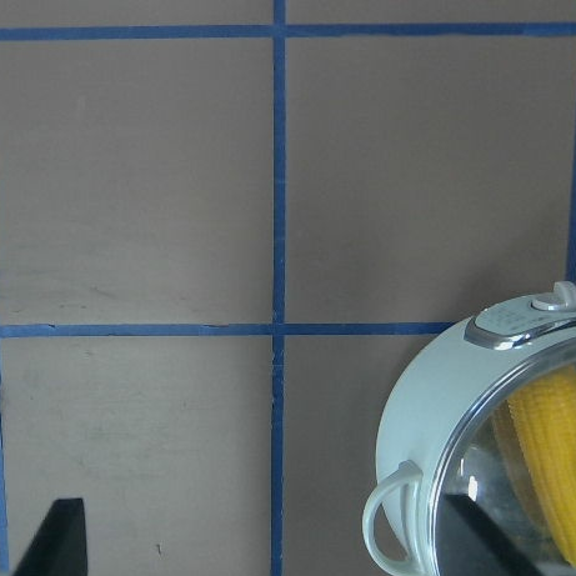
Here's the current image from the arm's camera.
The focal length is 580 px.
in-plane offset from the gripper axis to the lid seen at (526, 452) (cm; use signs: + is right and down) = 21.5, 7.9
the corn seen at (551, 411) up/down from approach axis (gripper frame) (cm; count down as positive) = 4.1
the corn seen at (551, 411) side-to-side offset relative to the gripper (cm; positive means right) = 21.8
